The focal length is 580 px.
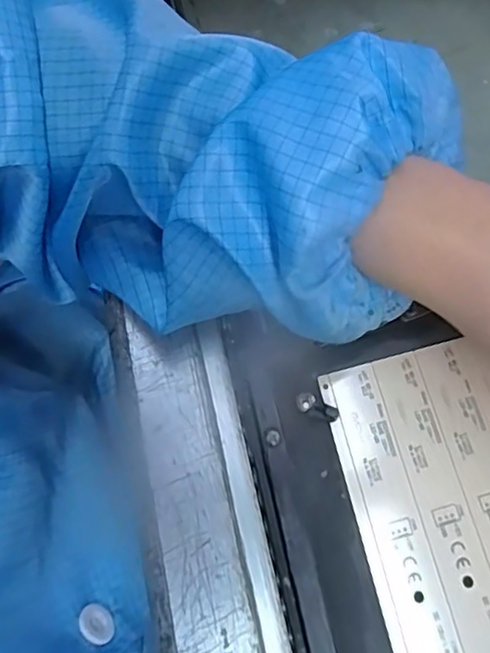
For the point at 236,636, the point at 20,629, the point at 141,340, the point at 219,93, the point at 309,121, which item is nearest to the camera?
the point at 309,121

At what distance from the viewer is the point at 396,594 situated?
0.816 feet

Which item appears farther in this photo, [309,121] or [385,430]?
[385,430]

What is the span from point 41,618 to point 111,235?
189 mm

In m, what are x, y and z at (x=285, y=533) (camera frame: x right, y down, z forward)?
(0.017, 0.077, 0.246)

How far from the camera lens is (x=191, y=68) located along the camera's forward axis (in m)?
0.200

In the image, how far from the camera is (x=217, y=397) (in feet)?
0.861

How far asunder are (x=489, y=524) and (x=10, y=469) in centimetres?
21.5

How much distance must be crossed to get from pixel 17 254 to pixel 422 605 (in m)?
0.220

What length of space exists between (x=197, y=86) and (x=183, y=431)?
14.0cm

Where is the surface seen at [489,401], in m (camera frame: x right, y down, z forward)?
(0.107, 0.030, 0.259)

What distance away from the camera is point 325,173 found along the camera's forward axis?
0.175 meters

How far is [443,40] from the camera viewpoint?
426 mm

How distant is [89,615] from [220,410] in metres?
0.150

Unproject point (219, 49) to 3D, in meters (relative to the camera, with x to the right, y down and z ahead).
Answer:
(-0.010, -0.102, 0.200)

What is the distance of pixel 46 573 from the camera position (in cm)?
33.4

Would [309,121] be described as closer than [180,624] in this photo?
Yes

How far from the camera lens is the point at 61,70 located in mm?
220

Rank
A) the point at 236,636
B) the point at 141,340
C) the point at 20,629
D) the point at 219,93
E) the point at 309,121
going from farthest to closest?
the point at 20,629 → the point at 141,340 → the point at 236,636 → the point at 219,93 → the point at 309,121

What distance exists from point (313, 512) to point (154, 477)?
66 mm

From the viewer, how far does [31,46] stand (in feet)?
0.702

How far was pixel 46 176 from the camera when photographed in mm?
228
